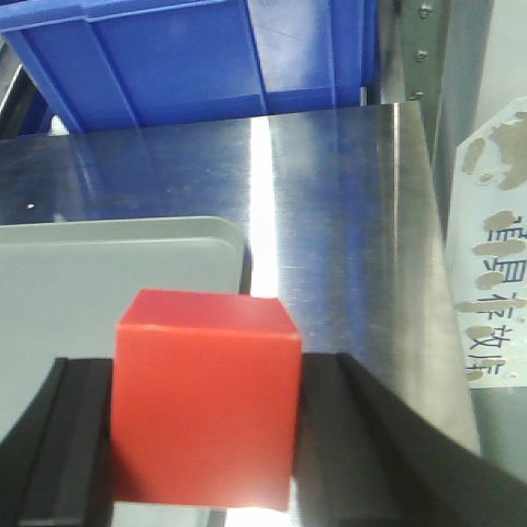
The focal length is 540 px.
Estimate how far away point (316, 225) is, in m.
0.40
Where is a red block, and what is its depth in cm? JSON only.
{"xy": [206, 384], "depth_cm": 9.8}
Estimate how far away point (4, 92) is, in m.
0.66
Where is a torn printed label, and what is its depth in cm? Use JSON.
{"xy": [503, 243], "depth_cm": 84.4}
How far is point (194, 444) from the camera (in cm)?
10.0
